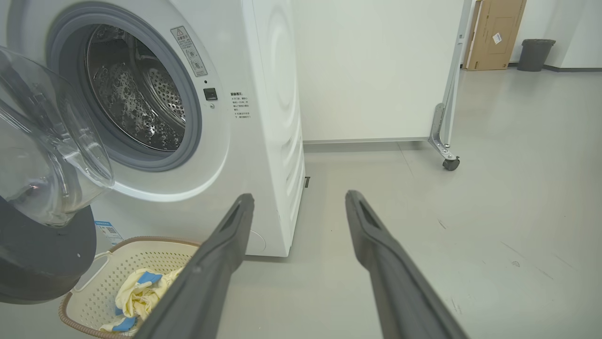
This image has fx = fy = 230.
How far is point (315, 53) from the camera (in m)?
0.920
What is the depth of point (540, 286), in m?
0.512
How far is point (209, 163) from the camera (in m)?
0.508
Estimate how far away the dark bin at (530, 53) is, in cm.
227.2
